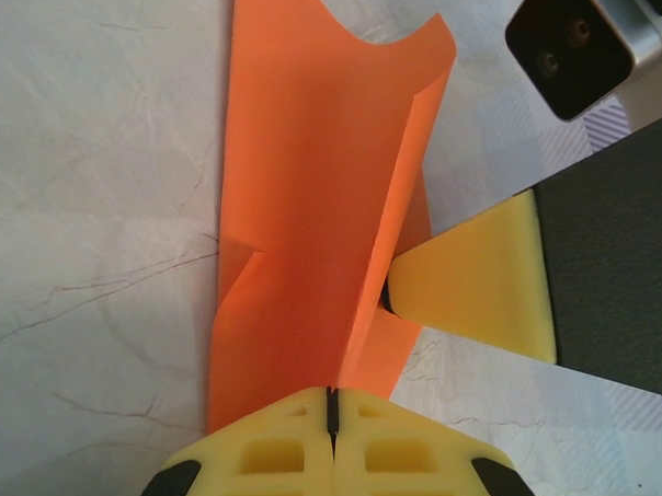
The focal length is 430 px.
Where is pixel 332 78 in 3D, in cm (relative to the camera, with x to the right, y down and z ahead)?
(0.0, -5.1, 13.0)

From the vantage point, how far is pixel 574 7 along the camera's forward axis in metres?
0.130

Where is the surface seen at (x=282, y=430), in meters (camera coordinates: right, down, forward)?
(-0.008, 0.030, 0.071)

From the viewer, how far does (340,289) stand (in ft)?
0.359

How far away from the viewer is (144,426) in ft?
0.254

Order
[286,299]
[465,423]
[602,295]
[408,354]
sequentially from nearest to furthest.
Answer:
[602,295], [286,299], [408,354], [465,423]

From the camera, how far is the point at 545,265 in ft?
0.276

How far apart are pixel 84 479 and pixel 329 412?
41mm

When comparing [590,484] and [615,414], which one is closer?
[590,484]

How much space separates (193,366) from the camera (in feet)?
0.286

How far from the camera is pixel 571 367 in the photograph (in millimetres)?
82

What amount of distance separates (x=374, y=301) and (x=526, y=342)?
4.2cm

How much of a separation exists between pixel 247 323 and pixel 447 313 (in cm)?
4.6

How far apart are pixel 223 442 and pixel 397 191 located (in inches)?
2.90

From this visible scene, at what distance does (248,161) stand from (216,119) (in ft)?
0.042

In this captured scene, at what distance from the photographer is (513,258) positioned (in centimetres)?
8.7

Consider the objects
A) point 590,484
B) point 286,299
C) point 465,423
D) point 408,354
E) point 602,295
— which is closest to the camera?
point 602,295

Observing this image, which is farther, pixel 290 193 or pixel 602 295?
pixel 290 193

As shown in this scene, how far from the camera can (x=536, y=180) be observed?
1.042 feet

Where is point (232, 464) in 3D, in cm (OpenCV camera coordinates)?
(-1.4, 3.2, 6.3)

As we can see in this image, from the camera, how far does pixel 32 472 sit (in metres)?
0.064

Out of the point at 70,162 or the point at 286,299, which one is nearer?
the point at 70,162
